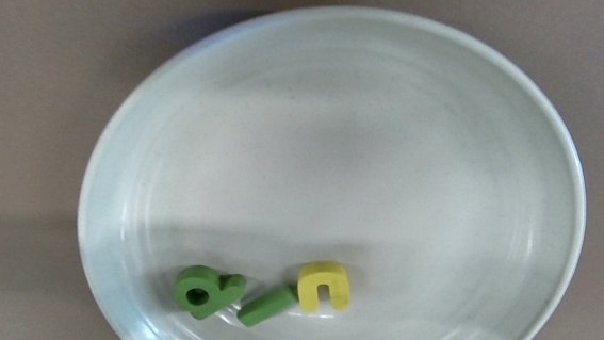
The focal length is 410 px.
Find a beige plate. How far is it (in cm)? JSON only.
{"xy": [452, 123], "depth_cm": 15.4}
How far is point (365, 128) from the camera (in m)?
0.16
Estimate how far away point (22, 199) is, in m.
0.18
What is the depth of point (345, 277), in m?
0.19
